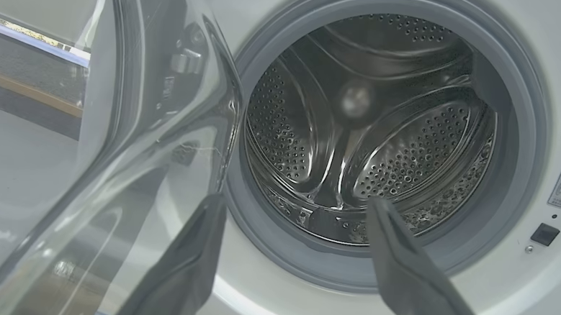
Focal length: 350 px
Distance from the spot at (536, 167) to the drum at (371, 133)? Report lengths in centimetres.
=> Just about 38.9 cm.
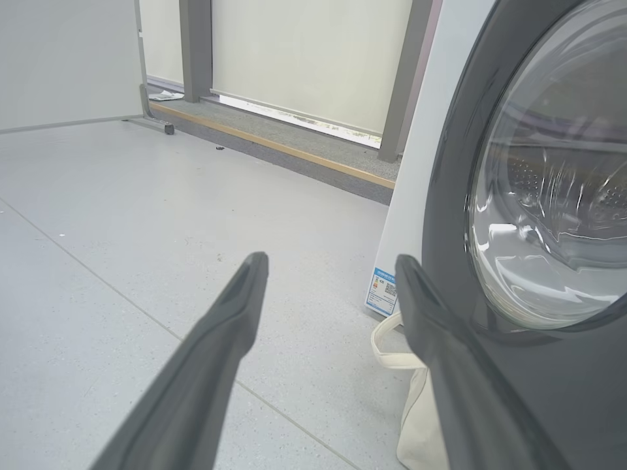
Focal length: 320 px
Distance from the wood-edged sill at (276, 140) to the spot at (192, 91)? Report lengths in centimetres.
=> Just about 76.5 cm.
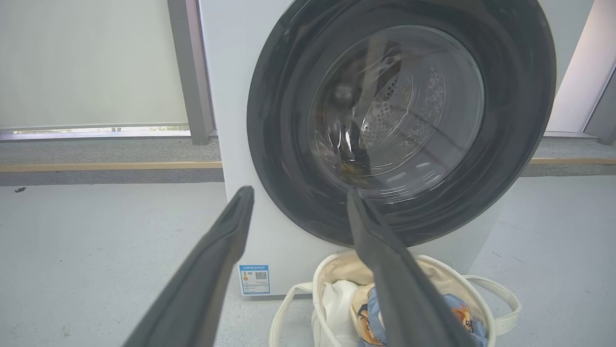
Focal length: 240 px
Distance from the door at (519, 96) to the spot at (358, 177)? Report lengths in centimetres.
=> Just about 28.5 cm.
